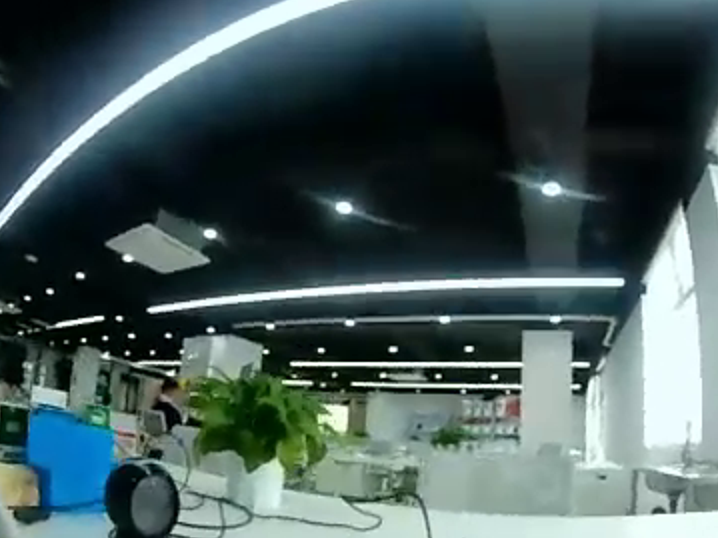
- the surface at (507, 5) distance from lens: 182 cm.
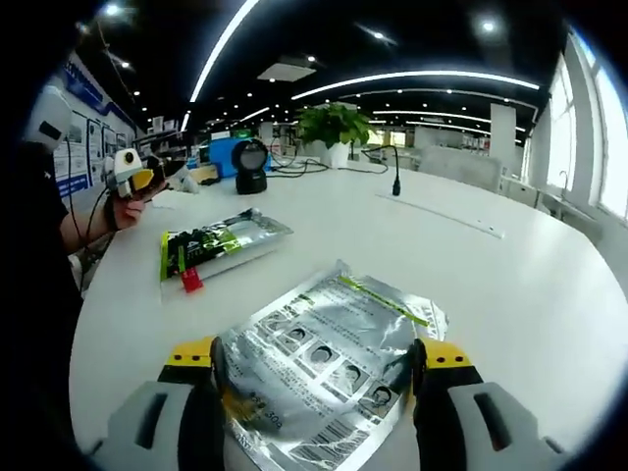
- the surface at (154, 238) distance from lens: 26 cm.
